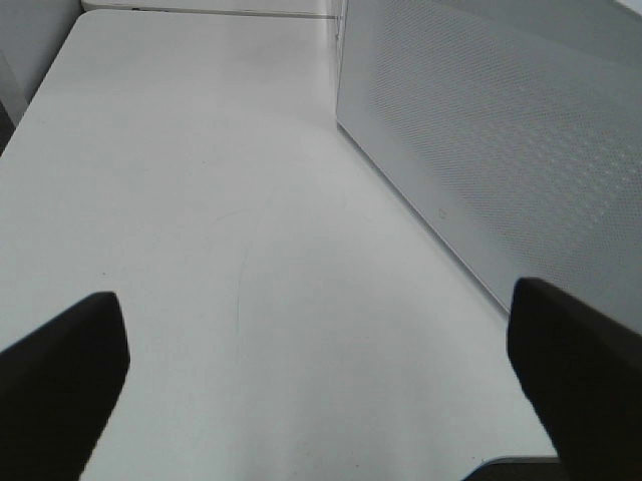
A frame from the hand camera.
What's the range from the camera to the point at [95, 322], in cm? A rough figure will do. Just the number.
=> 10
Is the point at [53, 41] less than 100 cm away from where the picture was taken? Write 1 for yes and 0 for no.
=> 1
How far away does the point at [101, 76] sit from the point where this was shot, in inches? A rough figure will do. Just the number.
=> 23
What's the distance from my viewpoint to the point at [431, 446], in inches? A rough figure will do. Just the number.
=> 13
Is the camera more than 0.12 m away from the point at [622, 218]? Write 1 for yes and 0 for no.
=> 1
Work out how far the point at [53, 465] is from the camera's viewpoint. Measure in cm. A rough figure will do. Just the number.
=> 9
